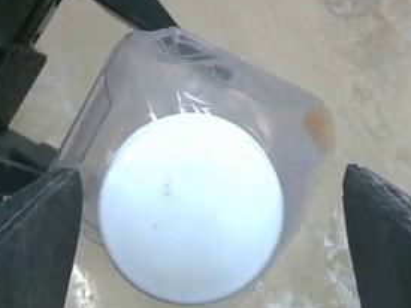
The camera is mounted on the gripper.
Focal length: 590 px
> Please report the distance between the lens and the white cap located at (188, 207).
11.8 centimetres
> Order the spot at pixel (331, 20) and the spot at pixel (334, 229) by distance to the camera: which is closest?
the spot at pixel (334, 229)
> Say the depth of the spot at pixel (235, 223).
11.9 centimetres
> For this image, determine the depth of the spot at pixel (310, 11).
58.0 centimetres
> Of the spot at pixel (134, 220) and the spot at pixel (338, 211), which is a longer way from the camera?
the spot at pixel (338, 211)
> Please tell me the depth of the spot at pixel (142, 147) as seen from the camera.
11.9 centimetres
